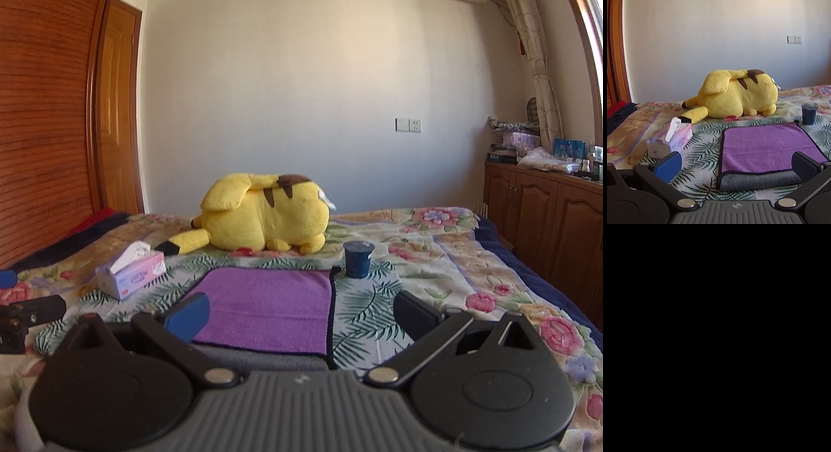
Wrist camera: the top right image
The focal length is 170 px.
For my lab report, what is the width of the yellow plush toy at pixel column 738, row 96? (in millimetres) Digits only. 221
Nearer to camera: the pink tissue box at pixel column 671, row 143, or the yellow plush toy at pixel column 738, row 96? pink tissue box
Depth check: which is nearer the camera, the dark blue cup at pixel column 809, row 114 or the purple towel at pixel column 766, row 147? purple towel
